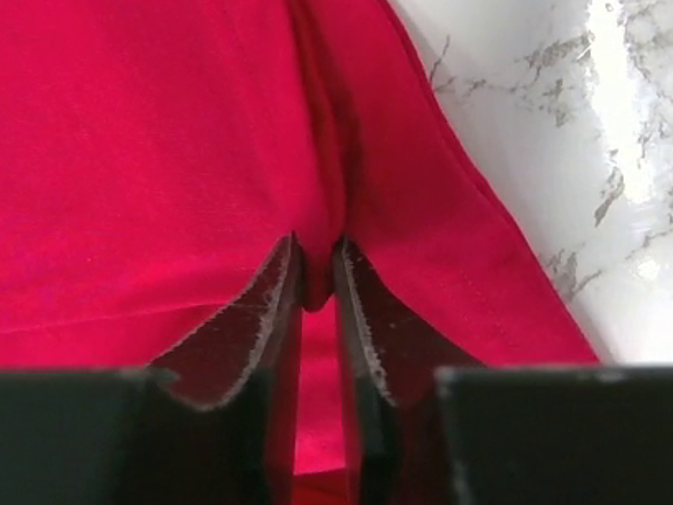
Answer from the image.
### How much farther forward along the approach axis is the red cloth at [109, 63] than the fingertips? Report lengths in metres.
approximately 0.037 m

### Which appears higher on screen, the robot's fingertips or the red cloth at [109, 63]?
the red cloth at [109, 63]

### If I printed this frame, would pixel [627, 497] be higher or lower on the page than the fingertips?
lower

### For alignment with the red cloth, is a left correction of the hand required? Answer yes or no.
yes

